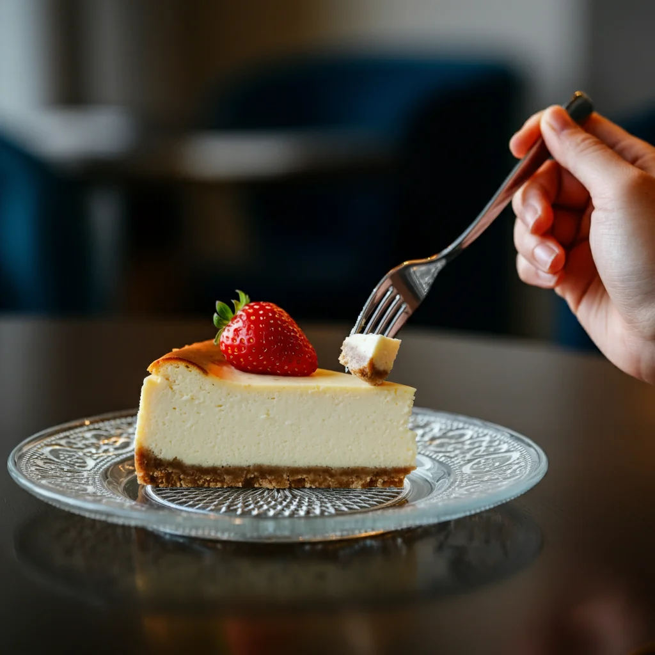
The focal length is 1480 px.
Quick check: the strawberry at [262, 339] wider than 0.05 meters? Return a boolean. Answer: False
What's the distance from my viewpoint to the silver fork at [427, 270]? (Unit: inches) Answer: Around 25.4 inches.
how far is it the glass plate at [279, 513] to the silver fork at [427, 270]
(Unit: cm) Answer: Somewhere around 18.0 centimeters.
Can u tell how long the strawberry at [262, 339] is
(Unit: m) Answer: Approximately 0.044 meters.
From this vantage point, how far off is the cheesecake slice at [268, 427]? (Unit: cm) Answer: Looks like 56.2 centimeters.
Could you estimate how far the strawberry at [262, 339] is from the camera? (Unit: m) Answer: The camera is 0.558 meters from the strawberry at [262, 339].
